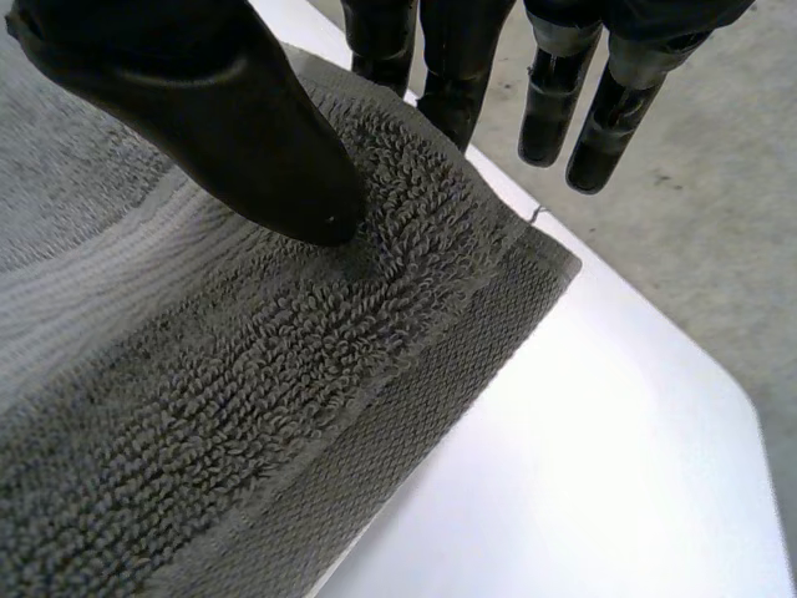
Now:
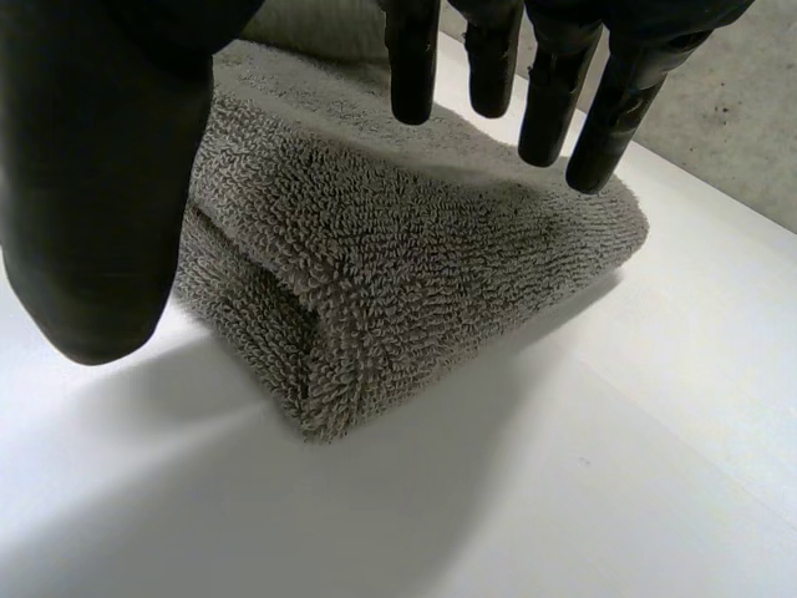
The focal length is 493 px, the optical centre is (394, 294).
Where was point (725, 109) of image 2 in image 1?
[507, 85]
